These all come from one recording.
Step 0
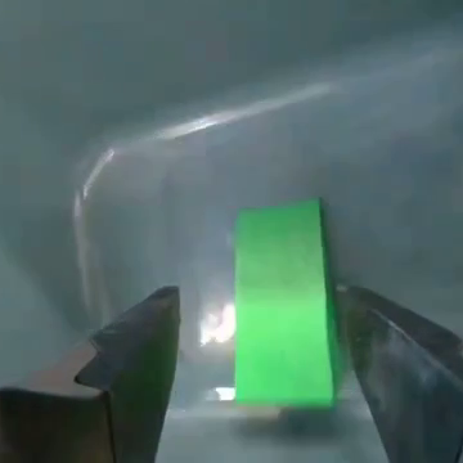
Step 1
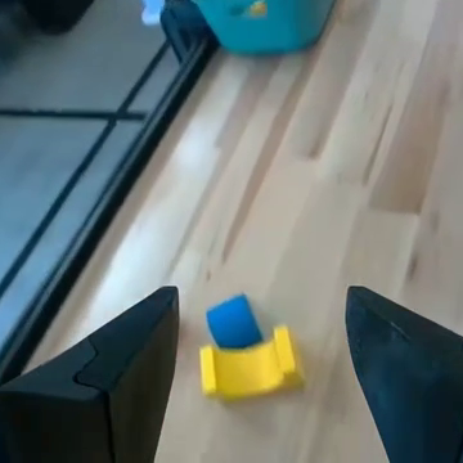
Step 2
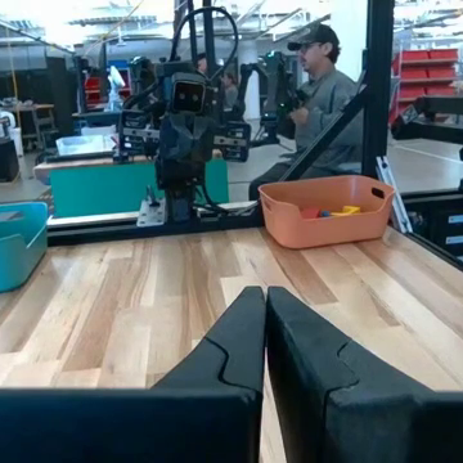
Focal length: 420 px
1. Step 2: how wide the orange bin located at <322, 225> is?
200 millimetres
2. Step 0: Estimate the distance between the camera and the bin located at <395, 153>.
135 millimetres
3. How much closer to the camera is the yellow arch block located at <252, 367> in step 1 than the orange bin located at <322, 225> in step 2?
367 millimetres
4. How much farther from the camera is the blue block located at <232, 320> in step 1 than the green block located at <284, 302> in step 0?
160 millimetres
